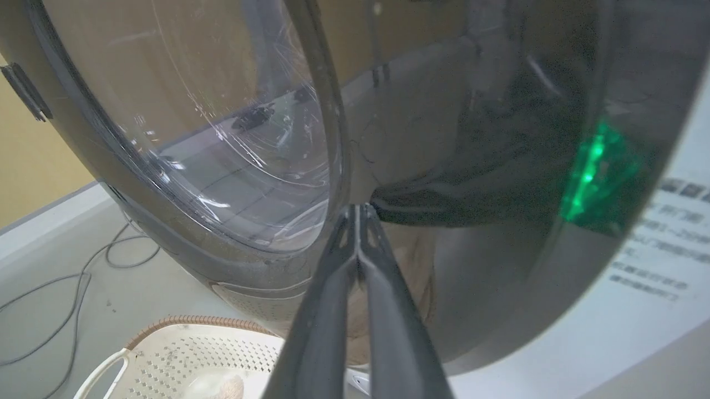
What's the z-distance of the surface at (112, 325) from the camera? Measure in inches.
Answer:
The depth is 22.9 inches.
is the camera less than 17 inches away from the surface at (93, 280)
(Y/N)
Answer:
N
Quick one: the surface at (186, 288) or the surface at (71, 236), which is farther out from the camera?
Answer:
The farther one is the surface at (71, 236).
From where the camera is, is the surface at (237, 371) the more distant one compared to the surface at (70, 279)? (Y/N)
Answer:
N
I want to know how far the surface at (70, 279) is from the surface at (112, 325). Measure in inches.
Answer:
9.5 inches
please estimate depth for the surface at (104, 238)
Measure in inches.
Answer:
I'd say 31.0 inches.
